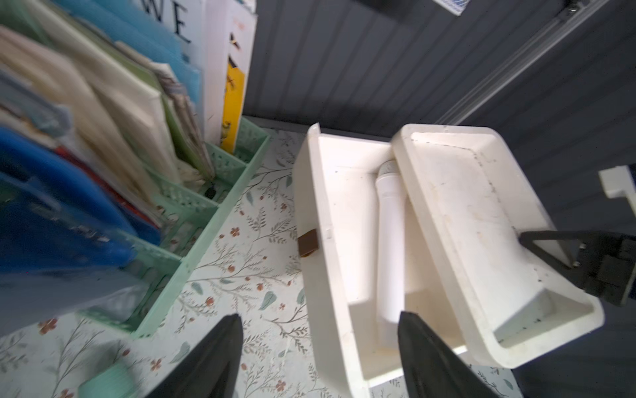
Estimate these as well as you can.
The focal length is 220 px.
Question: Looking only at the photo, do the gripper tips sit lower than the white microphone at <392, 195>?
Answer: Yes.

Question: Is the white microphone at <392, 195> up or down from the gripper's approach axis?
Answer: Down.

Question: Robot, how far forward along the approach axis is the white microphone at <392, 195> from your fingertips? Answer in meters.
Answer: 0.217 meters forward.

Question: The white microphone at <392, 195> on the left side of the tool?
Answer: No.

